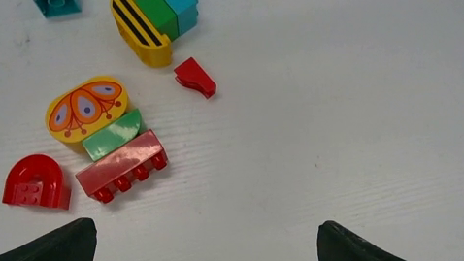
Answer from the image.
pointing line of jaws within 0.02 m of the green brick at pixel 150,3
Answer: No.
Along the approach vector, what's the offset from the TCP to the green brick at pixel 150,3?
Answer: 21.3 cm along the approach axis.
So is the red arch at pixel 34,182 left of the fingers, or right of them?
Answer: Hmm, left.
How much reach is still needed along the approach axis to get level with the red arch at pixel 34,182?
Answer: 9.8 cm from the fingertips.
